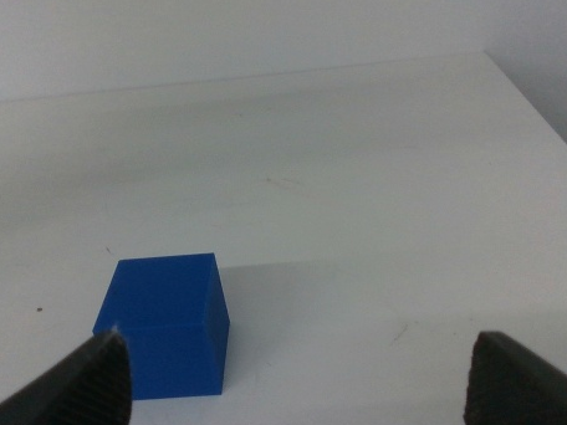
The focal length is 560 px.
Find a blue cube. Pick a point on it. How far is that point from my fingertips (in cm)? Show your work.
Where the fingertips would meet: at (297, 373), depth ~ 11.9 cm
Blue cube: at (164, 306), depth ~ 25.9 cm
Forward = object depth - fingertip depth = 25.9 - 11.9 = 14.0 cm
Right of the fingertips ~ -5.2 cm
Down from the fingertips ~ 0.7 cm
Straight-line distance = sqrt(forward**2 + right**2 + down**2) = sqrt(14.0**2 + (-5.2)**2 + 0.7**2) = 15.0 cm
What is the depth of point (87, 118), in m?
0.592
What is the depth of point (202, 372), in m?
0.266
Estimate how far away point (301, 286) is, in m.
0.334
